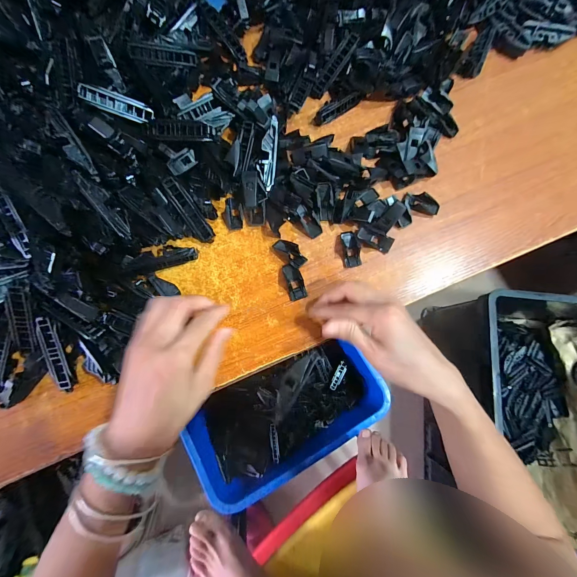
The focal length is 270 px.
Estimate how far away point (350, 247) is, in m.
0.314
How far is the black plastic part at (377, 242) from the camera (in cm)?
31.6
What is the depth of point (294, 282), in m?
0.304
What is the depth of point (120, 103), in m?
0.292
